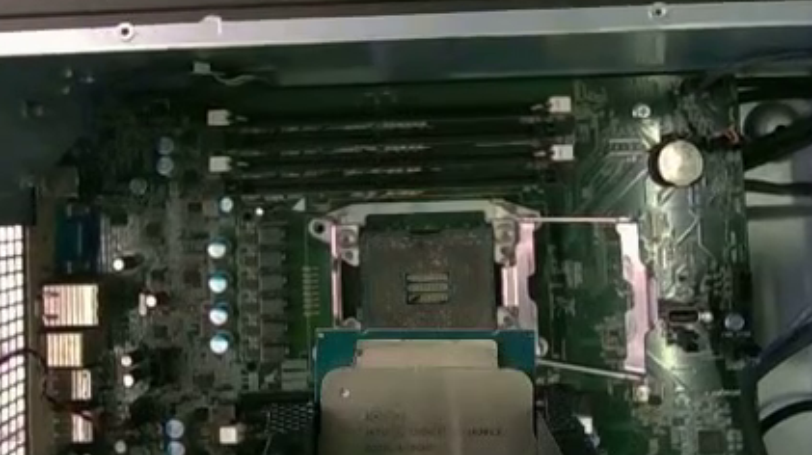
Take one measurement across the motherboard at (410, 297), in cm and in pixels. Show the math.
True size ≈ 30.1 cm
Edge pixels: (41, 297), (749, 297)
Apparent size = 749 - 41 = 708 px
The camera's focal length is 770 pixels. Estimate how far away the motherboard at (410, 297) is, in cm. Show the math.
Distance = focal length × true size / apparent size = 770 × 30.1 / 708 = 32.7 cm
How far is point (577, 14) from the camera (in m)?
0.195
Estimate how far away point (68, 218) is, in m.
0.337
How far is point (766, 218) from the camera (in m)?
0.353
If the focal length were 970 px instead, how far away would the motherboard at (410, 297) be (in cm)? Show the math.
Distance = focal length × true size / apparent size = 970 × 30.1 / 708 = 41.2 cm
